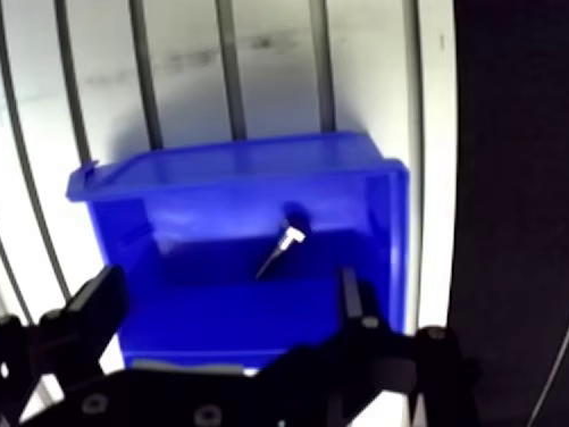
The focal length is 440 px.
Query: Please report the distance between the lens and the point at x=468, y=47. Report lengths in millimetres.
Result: Approximately 1044 mm.
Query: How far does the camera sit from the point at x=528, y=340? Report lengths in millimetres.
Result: Approximately 1441 mm.
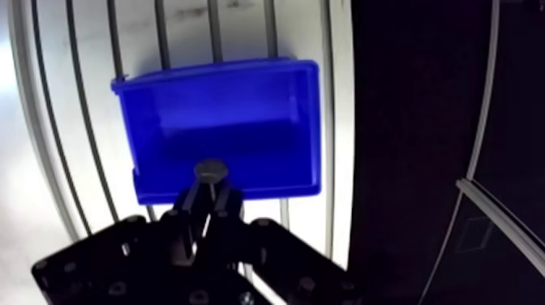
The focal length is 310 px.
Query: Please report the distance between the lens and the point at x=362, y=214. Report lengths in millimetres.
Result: Approximately 1443 mm.
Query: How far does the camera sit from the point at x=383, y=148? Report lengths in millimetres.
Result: Approximately 1314 mm.
